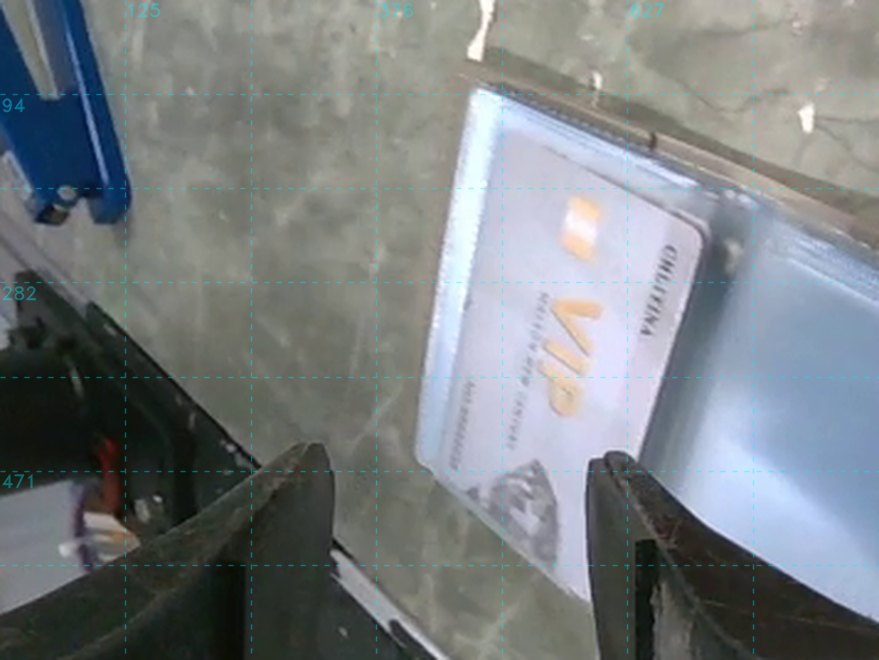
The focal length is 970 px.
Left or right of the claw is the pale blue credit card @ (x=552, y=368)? Right.
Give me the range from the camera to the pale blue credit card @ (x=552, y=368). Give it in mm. Roughly 199 mm.
